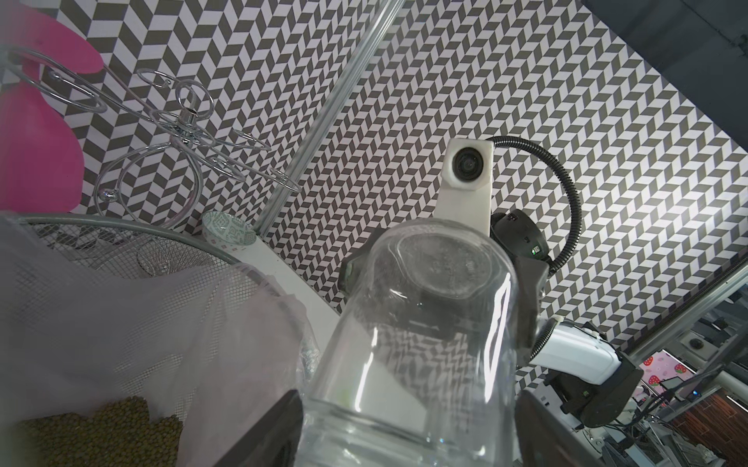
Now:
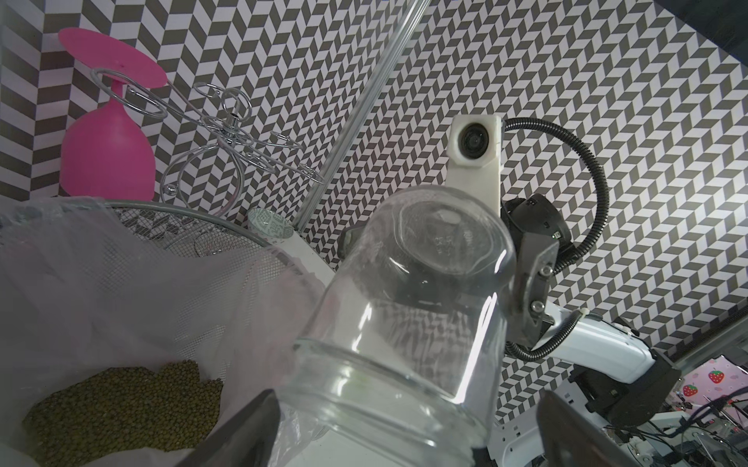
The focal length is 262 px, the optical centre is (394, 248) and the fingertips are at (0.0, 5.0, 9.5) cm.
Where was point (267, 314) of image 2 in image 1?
[237, 341]
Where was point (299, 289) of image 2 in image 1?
[277, 314]
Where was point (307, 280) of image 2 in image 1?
[286, 303]
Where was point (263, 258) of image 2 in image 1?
[231, 277]
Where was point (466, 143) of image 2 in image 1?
[460, 165]
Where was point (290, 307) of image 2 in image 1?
[267, 334]
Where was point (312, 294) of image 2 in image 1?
[293, 319]
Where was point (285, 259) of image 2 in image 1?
[257, 278]
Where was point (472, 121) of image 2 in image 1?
[467, 145]
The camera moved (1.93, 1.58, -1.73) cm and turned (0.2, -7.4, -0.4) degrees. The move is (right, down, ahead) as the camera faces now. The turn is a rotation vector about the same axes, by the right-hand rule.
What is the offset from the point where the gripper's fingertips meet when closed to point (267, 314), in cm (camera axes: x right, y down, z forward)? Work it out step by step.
In image 1: (237, 341)
Lens distortion: small, but non-square pixels can throw off triangulation
Depth ≈ 29.6 cm
Right of the camera ≈ -14.4 cm
Down from the camera ≈ 7.0 cm
Offset = (right, down, depth) - fingertips = (-14.4, 7.0, 29.6) - (0.0, 5.0, 9.5) = (-14.4, 2.0, 20.1) cm
Is that point where the fingertips would close? no
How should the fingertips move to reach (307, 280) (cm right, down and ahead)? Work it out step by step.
In image 1: (286, 303)
Lens distortion: small, but non-square pixels can throw off triangulation
Depth ≈ 29.4 cm
Right of the camera ≈ -9.7 cm
Down from the camera ≈ 3.4 cm
Offset = (right, down, depth) - fingertips = (-9.7, 3.4, 29.4) - (0.0, 5.0, 9.5) = (-9.7, -1.6, 19.9) cm
Is that point where the fingertips would close? no
